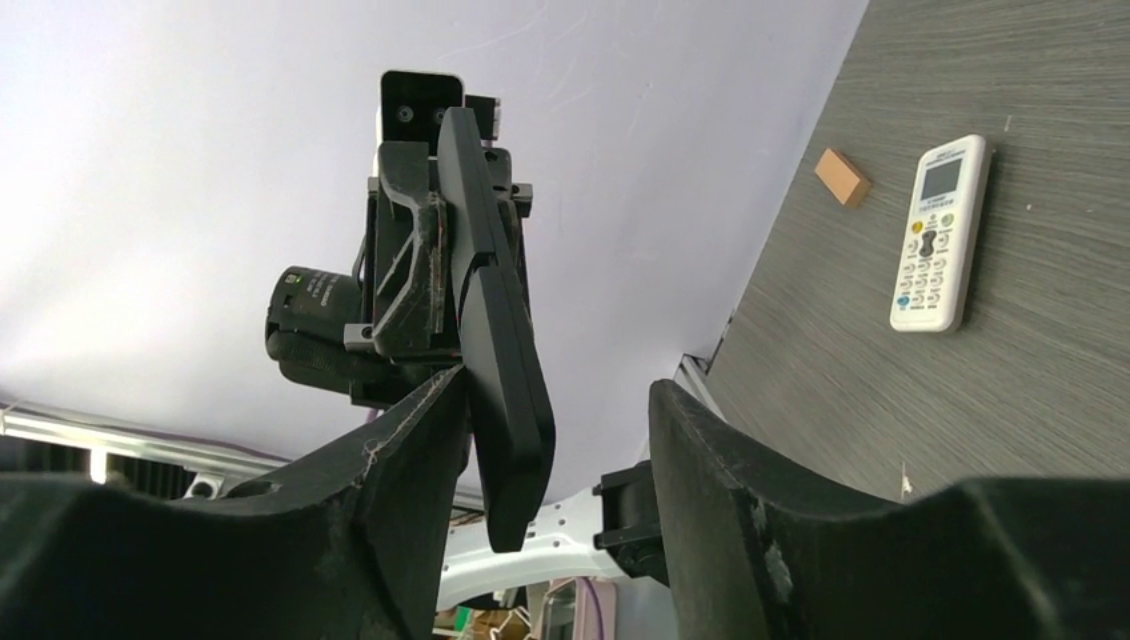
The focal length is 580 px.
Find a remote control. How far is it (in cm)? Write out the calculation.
Location: (928, 306)
Endpoints: (923, 331), (957, 141)
Apparent size = sqrt((957 - 923)^2 + (331 - 141)^2) = 193 px
True size ≈ 13.1 cm
Distance = focal length * true size / apparent size = 580 * 13.1 / 193 = 39.4 cm
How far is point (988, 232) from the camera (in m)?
0.37
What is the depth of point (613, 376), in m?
0.79
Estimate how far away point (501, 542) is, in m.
0.12
